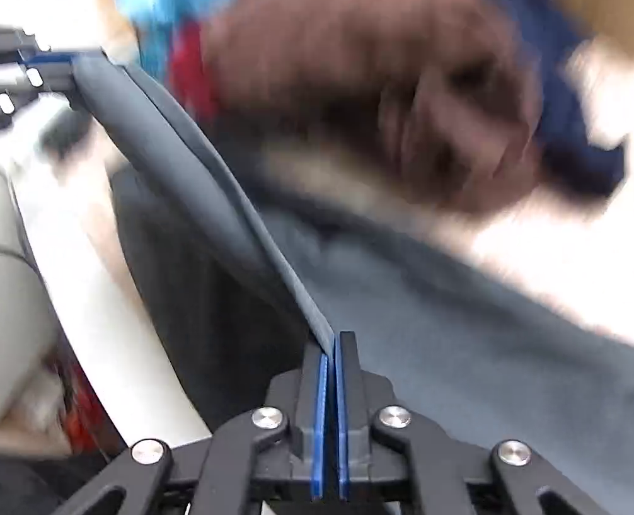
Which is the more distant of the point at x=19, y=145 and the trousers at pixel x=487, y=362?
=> point at x=19, y=145
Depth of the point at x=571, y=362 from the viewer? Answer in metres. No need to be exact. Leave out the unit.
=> 0.19
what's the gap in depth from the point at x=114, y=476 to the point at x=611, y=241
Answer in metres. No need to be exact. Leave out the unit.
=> 0.17
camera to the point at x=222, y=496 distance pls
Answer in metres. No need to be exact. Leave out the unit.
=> 0.06
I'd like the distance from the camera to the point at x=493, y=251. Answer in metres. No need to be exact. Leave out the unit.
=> 0.26
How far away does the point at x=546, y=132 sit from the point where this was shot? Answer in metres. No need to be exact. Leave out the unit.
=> 0.25
